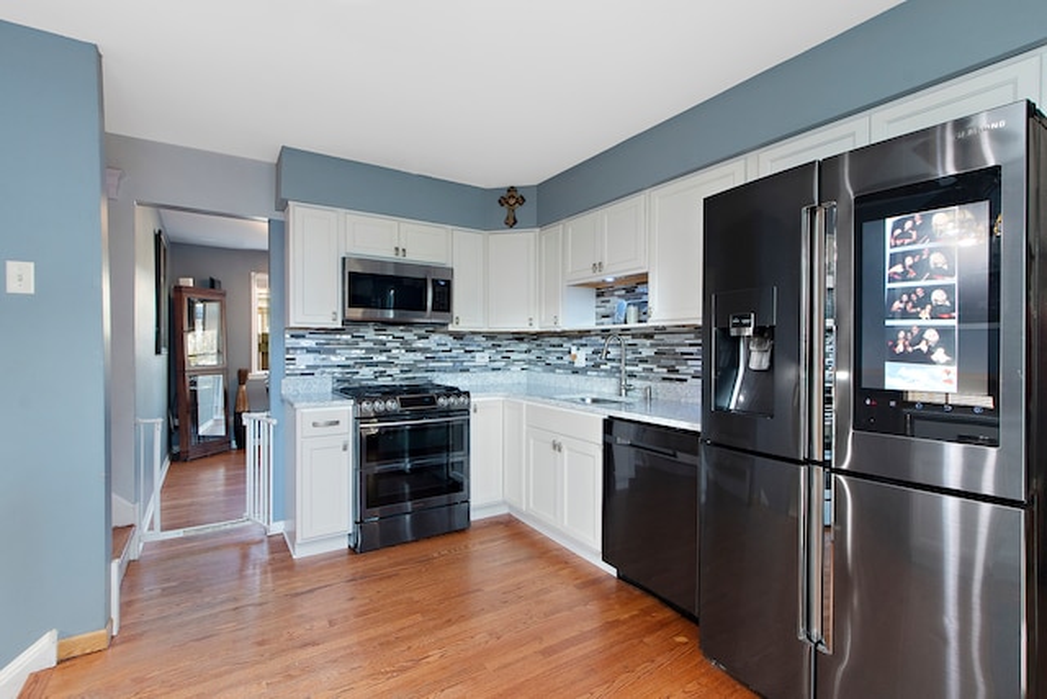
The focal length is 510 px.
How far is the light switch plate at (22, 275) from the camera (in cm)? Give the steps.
Edges: (20, 260), (20, 294)
True size ≈ 12.4 cm
Size in pixels = 294 - 260 = 34 px
Distance = focal length · true size / size in pixels = 510 · 12.4 / 34 = 186.0 cm
